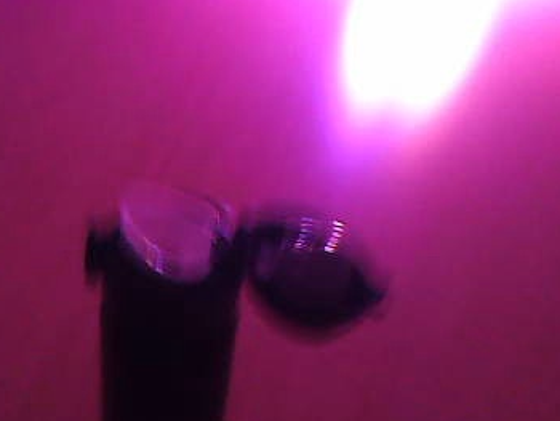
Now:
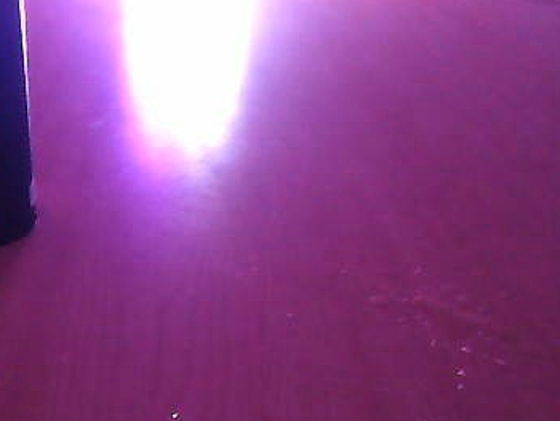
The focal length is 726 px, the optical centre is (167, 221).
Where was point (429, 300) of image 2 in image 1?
out of view
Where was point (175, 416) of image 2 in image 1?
out of view
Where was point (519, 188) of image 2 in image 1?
out of view
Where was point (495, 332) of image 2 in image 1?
out of view
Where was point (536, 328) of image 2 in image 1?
out of view
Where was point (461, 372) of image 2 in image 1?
out of view
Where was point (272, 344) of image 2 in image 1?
out of view
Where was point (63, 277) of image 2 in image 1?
out of view
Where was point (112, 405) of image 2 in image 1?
out of view
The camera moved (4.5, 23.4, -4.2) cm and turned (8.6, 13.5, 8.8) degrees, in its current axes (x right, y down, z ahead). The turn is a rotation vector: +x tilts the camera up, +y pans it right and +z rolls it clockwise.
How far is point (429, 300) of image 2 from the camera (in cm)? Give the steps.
Match in image 1: out of view, so can't triangulate
Depth ≈ 36.8 cm
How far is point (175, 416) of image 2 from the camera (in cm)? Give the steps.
Match in image 1: out of view, so can't triangulate
Depth ≈ 29.8 cm
